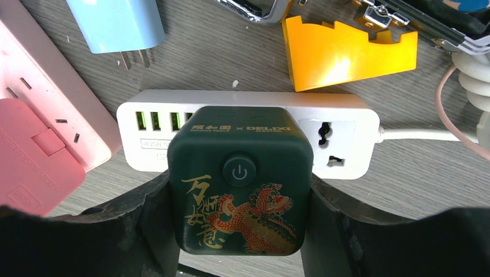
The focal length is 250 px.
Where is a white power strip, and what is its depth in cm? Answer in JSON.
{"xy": [340, 136], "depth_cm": 15.1}
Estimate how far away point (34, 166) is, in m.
0.140
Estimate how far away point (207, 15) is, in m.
0.154
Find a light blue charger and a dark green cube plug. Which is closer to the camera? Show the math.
Light blue charger: pixel (115, 23), depth ≈ 13.0 cm
Dark green cube plug: pixel (239, 190), depth ≈ 9.7 cm
Compare the depths: 9.7 < 13.0
Answer: dark green cube plug
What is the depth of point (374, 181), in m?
0.197
